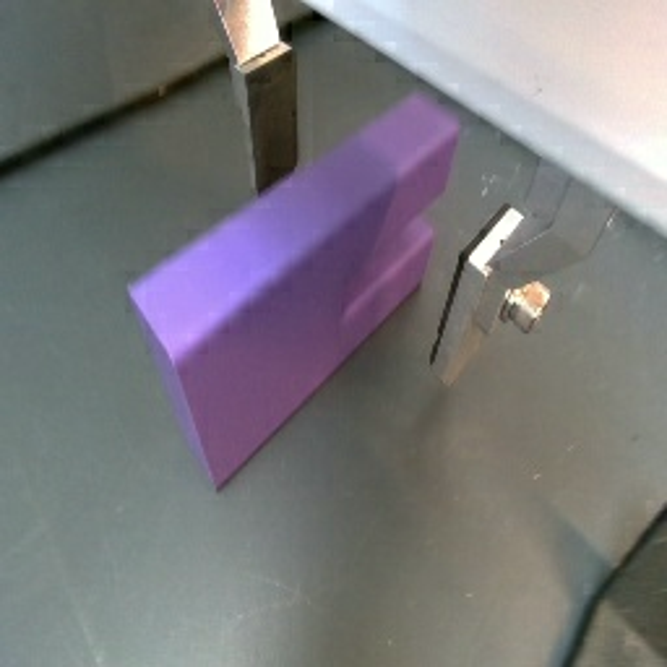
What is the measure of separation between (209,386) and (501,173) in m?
0.175

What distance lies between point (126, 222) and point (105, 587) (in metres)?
0.114

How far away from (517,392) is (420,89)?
0.516 ft

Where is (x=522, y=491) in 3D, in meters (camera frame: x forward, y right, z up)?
(0.126, 0.061, -0.036)

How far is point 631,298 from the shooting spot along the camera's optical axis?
168mm

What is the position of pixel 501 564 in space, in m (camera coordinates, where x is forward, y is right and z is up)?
(0.116, 0.050, -0.049)

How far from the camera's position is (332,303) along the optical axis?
4.69 inches

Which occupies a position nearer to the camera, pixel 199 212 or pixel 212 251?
pixel 212 251

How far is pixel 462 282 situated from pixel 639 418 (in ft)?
0.274

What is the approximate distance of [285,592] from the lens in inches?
4.34

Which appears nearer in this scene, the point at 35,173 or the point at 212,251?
the point at 212,251

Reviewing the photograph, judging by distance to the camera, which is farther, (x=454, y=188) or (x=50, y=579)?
(x=454, y=188)

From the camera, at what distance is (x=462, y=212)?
18.9 cm

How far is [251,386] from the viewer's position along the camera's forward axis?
0.108 meters

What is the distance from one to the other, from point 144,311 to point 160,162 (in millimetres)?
132

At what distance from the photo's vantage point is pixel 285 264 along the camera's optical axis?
3.78 inches

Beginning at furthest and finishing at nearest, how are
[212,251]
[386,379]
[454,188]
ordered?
[454,188] → [386,379] → [212,251]

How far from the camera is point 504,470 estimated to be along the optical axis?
0.129m

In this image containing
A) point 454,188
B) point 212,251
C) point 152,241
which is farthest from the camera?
point 454,188

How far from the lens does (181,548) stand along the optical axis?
0.115 meters

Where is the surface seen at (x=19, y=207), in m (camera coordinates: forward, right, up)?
(0.178, -0.135, 0.043)

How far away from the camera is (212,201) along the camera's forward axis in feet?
0.607

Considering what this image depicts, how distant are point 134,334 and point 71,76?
0.116 m
